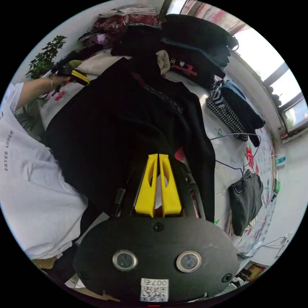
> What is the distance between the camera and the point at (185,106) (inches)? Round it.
13in
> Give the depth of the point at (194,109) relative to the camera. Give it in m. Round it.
0.32m
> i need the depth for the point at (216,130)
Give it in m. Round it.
0.36m
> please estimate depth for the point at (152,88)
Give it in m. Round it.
0.33m
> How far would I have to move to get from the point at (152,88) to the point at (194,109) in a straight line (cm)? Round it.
20cm
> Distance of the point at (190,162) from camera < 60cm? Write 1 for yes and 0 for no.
1
